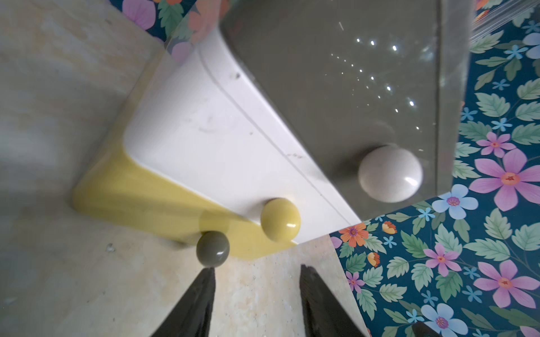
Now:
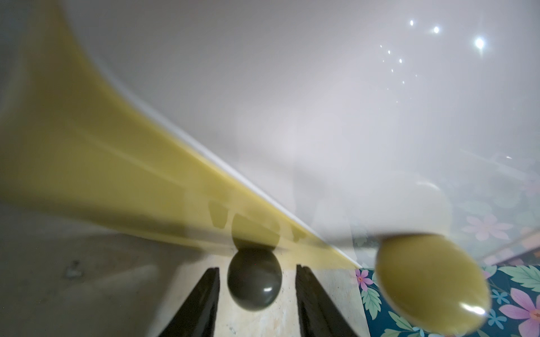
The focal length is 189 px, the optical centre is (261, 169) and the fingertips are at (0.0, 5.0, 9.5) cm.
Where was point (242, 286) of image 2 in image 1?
[204, 253]
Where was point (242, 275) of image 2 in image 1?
[204, 246]
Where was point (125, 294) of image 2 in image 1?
[137, 263]
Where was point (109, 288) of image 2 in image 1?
[128, 259]
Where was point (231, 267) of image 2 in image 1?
[198, 243]
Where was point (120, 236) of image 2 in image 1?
[132, 232]
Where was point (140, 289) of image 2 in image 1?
[144, 262]
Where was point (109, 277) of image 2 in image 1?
[127, 252]
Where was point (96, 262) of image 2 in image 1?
[120, 244]
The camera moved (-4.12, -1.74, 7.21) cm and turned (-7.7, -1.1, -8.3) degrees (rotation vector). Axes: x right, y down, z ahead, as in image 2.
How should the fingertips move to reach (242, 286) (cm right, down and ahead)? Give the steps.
In image 1: (204, 253)
Lens distortion: small
Corrected for the turn = (204, 253) rotated by (7.7, 1.1, 8.3) degrees = (201, 216)
Shift in y = 216 − 286 = -70 px
Pixels from centre = 216 − 169 = 47 px
Depth = (focal length × move down − pixels from centre × move ahead) / shift = (189 × (-1.74) − 47 × 7.21) / (-70) = (-328.86 − 338.87) / (-70) = -667.73 / (-70) = 9.5 cm
Right of the camera ≈ -0.9 cm
Down from the camera ≈ 5.5 cm
From the fingertips = (right, down, depth) − fingertips = (-0.9, 5.5, 9.5) − (0.0, 5.0, 9.5) = (-0.9, 0.5, 0.0) cm
Between the fingers? yes
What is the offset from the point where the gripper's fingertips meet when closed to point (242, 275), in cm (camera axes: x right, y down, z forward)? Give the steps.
In image 1: (204, 246)
Lens distortion: small
Corrected for the turn = (204, 246) rotated by (7.7, 1.1, 8.3) degrees = (202, 209)
Shift in y = 209 − 275 = -66 px
Pixels from centre = 209 − 169 = 40 px
Depth = (focal length × move down − pixels from centre × move ahead) / shift = (189 × (-1.74) − 40 × 7.21) / (-66) = (-328.86 − 288.4) / (-66) = -617.26 / (-66) = 9.4 cm
Right of the camera ≈ -0.9 cm
Down from the camera ≈ 4.9 cm
From the fingertips = (right, down, depth) − fingertips = (-0.9, 4.9, 9.4) − (0.0, 5.0, 9.5) = (-0.9, -0.1, -0.1) cm
Between the fingers? yes
